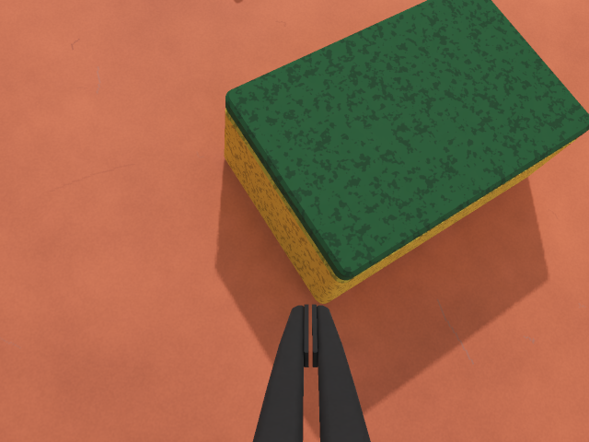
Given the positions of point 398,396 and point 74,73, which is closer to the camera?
point 398,396

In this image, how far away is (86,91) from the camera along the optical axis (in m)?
0.18

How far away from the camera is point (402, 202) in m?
0.14

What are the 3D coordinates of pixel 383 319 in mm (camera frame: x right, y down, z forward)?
(29, 32, 171)

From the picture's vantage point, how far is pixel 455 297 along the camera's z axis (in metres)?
0.18

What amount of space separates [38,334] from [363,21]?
163 mm

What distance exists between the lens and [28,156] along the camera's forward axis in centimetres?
17.4

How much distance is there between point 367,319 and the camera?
17.0cm

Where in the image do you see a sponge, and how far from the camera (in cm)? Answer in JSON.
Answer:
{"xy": [394, 136], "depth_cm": 15.0}

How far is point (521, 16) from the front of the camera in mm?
224

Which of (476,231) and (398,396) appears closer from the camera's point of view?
(398,396)

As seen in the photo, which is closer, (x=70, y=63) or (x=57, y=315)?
(x=57, y=315)

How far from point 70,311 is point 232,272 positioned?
50mm

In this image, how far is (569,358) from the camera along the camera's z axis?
6.88 inches

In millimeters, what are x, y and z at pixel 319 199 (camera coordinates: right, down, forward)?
(7, -6, 140)

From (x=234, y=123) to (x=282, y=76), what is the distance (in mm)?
19

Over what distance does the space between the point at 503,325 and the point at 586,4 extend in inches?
6.02

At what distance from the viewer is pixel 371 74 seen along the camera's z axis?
0.16 metres
